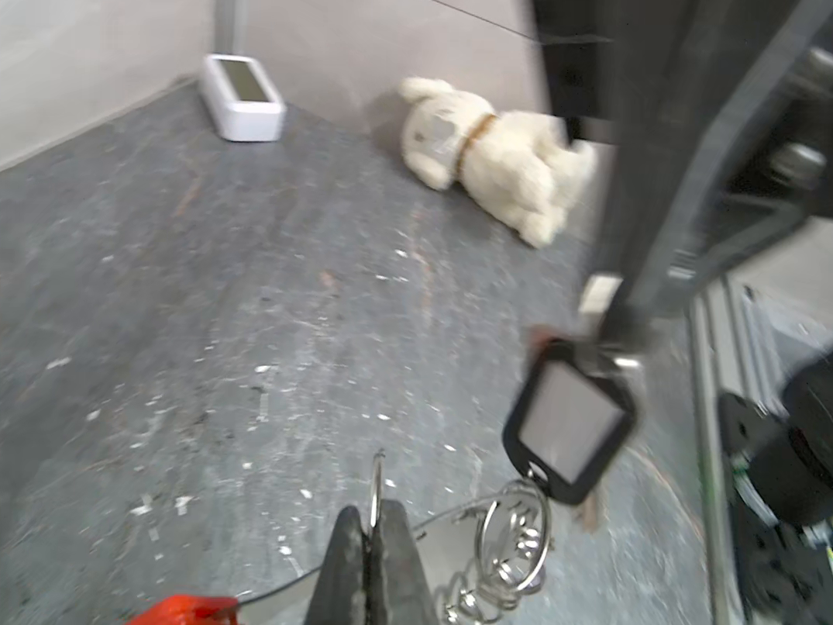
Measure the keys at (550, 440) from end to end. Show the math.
Actual span ≈ 2.4 cm
Edges: (524, 477), (598, 374)
Span in the image = √((598 − 524)² + (477 − 374)²) = 127 px
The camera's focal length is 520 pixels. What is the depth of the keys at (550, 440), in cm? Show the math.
Distance = focal length × actual span ÷ span in the image = 520 × 2.4 ÷ 127 = 9.8 cm
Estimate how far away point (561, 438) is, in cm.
9.8
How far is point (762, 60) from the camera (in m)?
0.092
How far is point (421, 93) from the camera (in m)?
0.697
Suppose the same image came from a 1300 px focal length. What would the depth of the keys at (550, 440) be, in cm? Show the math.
Distance = focal length × actual span ÷ span in the image = 1300 × 2.4 ÷ 127 = 24.6 cm
